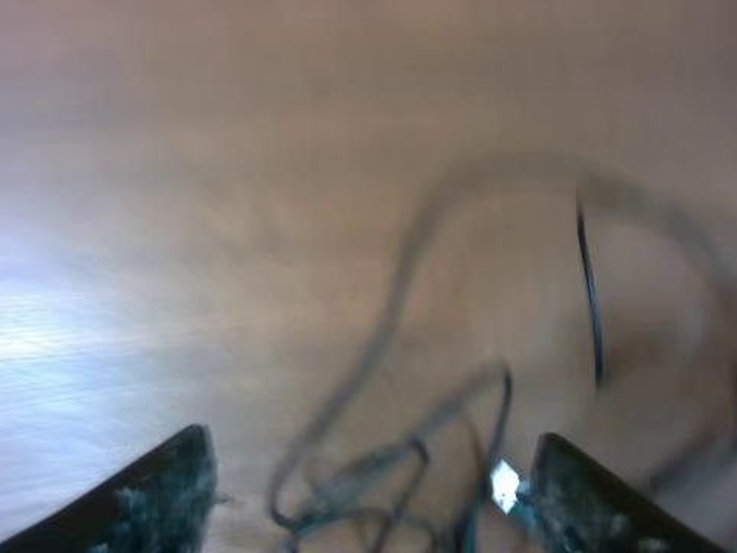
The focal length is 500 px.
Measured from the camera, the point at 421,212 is 31.8 cm away.
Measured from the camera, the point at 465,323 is 30.0 cm away.
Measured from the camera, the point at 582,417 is 28.9 cm away.
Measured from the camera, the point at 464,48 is 35.8 cm away.
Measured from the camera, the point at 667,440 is 28.8 cm away.
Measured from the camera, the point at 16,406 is 27.1 cm away.
